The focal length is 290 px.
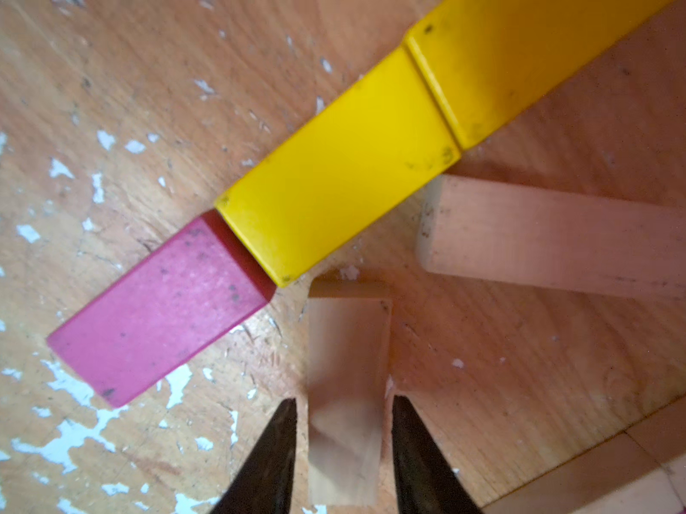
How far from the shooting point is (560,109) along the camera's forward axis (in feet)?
0.260

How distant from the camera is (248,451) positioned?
0.114 metres

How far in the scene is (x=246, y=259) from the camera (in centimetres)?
7.9

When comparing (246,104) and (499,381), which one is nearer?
(246,104)

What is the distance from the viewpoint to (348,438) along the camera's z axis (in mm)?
91

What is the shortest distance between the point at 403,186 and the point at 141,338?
0.269 feet

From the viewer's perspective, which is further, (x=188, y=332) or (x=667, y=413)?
(x=667, y=413)

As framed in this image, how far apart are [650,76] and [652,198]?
3.3cm

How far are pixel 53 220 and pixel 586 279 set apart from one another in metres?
0.158

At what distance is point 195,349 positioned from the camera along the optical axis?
0.084m

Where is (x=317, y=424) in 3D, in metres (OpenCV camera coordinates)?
(-0.008, 0.048, 0.090)

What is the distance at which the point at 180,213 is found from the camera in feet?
0.290

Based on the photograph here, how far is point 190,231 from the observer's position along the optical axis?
74mm

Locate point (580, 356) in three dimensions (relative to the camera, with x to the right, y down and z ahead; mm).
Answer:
(85, 33, 102)

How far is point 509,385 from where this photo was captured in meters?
0.106

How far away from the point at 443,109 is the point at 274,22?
0.049 meters
